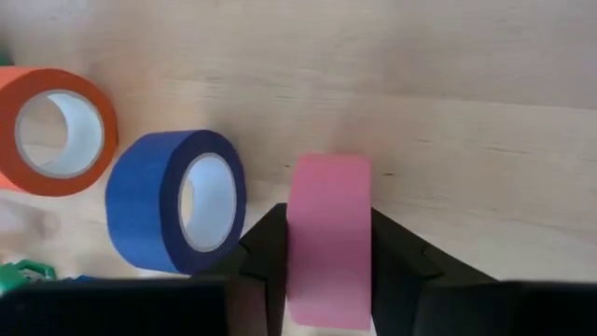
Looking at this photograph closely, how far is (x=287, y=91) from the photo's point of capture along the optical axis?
5.35 inches

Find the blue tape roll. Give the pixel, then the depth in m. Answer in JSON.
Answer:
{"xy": [177, 200], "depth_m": 0.107}

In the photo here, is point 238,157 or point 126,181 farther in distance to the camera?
point 238,157

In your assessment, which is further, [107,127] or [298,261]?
[107,127]

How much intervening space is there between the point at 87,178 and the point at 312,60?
13.1 centimetres

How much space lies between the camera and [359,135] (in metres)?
0.132

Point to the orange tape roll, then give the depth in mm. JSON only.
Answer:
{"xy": [56, 131], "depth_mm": 187}

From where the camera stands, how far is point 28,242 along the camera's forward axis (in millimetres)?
230

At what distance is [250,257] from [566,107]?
121 mm

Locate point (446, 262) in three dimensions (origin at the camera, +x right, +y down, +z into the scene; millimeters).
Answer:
(32, 21, 65)

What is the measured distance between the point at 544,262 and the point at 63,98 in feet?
0.750

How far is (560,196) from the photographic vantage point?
0.115 meters

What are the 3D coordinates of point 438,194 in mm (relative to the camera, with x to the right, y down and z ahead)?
(60, 11, 128)

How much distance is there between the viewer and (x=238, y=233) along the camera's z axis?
5.84 inches

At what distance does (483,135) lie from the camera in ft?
0.385

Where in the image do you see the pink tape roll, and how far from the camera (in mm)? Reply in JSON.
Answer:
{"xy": [328, 241], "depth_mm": 82}

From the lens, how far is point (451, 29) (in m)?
0.111

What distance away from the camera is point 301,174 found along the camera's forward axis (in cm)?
9.2

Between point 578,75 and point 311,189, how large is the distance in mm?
102

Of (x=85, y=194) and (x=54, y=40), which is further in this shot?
(x=85, y=194)
